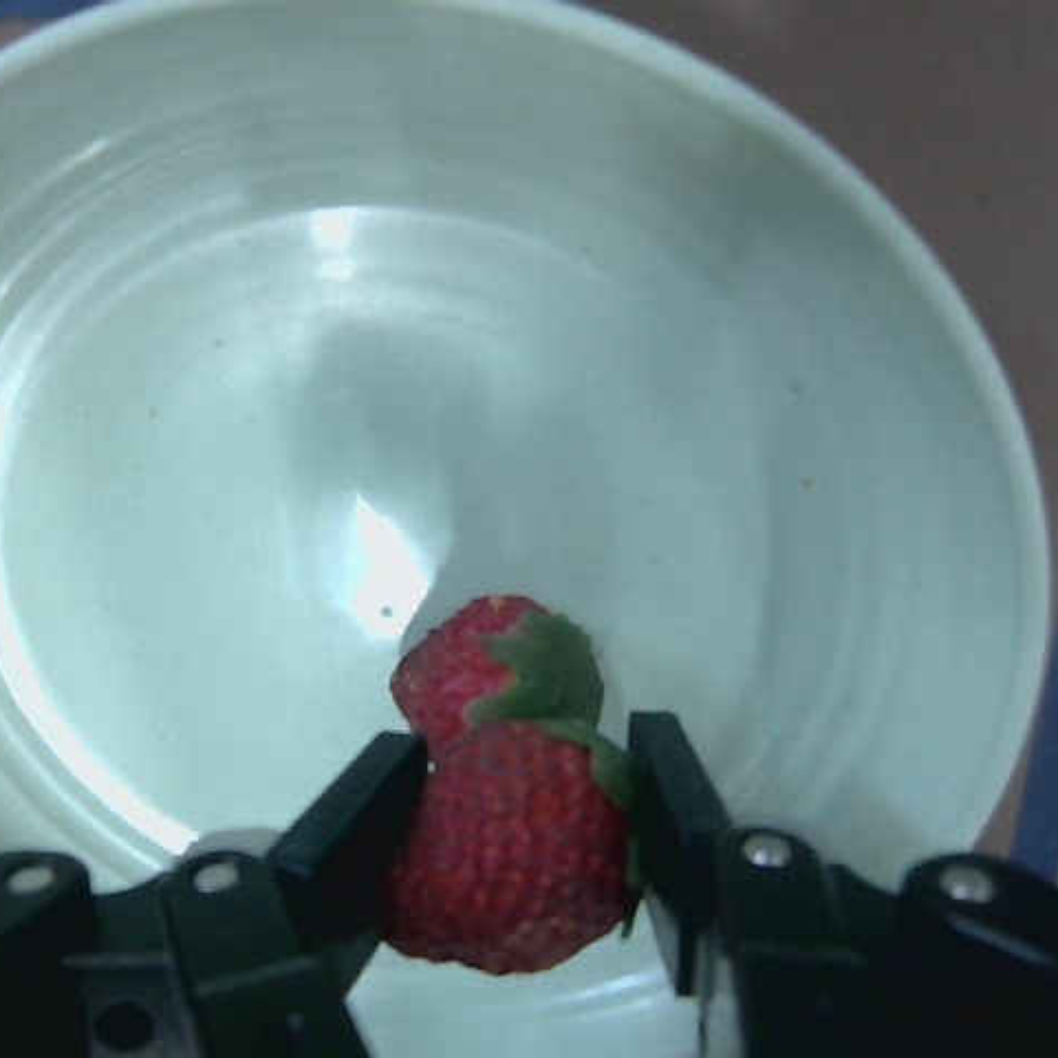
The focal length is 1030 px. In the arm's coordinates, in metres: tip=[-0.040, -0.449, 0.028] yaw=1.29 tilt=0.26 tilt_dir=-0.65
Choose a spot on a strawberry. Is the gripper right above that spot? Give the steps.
Strawberry: pixel (503, 660)
Going straight down, the gripper lands at: (519, 775)
Offset right in the image ≈ -0.003 m
Offset up in the image ≈ 0.019 m
Image right, in the arm's axes = (cos(yaw), sin(yaw)) = (cos(1.29), sin(1.29)) = (0.277, 0.961)
Image up, in the arm's axes = (-sin(yaw), cos(yaw)) = (-0.961, 0.277)
Move = offset right × image right + offset up × image up = -0.003 × (0.277, 0.961) + 0.019 × (-0.961, 0.277) = (-0.019, 0.002) m
New position = tip + move = (-0.040, -0.449) + (-0.019, 0.002) = (-0.059, -0.447) m
Distance to move = √((-0.019)² + 0.002²) = 0.019 m
Lined up (within 0.02 m)? 0.019 < 0.02, so yes
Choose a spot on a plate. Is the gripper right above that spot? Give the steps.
Plate: pixel (234, 340)
Going straight down, the gripper lands at: (519, 775)
Offset right in the image ≈ -0.045 m
Offset up in the image ≈ 0.062 m
Image right, in the arm's axes = (cos(yaw), sin(yaw)) = (cos(1.29), sin(1.29)) = (0.277, 0.961)
Image up, in the arm's axes = (-sin(yaw), cos(yaw)) = (-0.961, 0.277)
Move = offset right × image right + offset up × image up = -0.045 × (0.277, 0.961) + 0.062 × (-0.961, 0.277) = (-0.072, -0.026) m
New position = tip + move = (-0.040, -0.449) + (-0.072, -0.026) = (-0.112, -0.475) m
Distance to move = √((-0.072)² + (-0.026)²) = 0.077 m
Lined up (within 0.02 m)? 0.077 ≥ 0.02, so no
